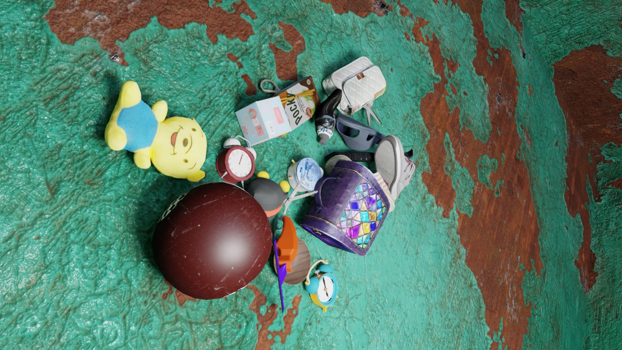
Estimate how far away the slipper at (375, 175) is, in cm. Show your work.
Edges: (326, 162), (394, 206)
True size across the view ≈ 23.7 cm
Apparent size = sqrt((394 - 326)^2 + (206 - 162)^2) = 81 px
Focal length ≈ 450 px
Distance from the camera = focal length * true size / apparent size = 450 * 23.7 / 81 = 131.7 cm
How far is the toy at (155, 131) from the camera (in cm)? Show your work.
Edges: (111, 114), (205, 174)
True size across the view ≈ 22.8 cm
Apparent size = sqrt((205 - 111)^2 + (174 - 114)^2) = 112 px
Distance from the camera = focal length * true size / apparent size = 450 * 22.8 / 112 = 91.6 cm
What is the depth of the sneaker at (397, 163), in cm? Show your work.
Edges: (380, 140), (407, 185)
True size across the view ≈ 15.5 cm
Apparent size = sqrt((407 - 380)^2 + (185 - 140)^2) = 52 px
Distance from the camera = focal length * true size / apparent size = 450 * 15.5 / 52 = 134.1 cm
